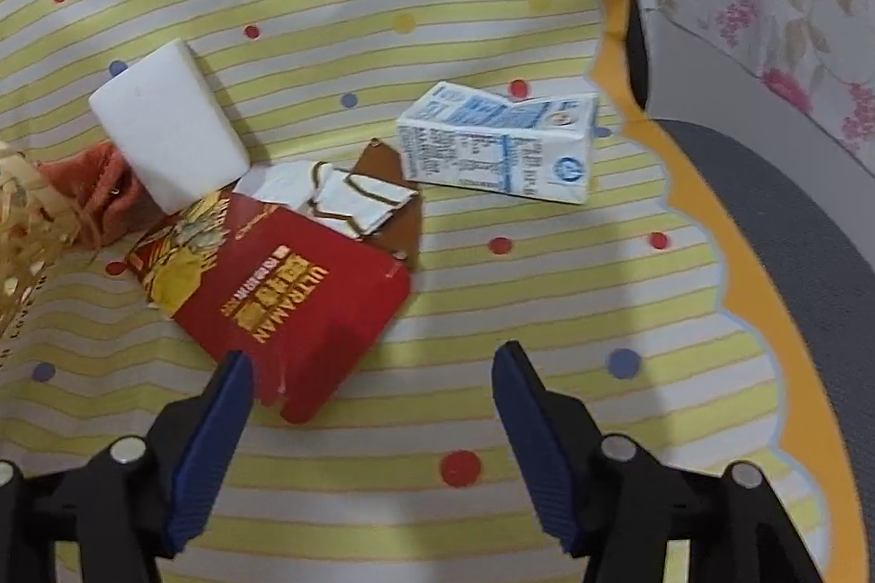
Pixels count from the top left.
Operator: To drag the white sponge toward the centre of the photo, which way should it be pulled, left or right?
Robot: Right.
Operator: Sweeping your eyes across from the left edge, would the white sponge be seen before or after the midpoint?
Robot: Before.
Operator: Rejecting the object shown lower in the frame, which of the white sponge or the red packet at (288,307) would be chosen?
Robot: The white sponge.
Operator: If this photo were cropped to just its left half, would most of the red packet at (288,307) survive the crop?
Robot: Yes.
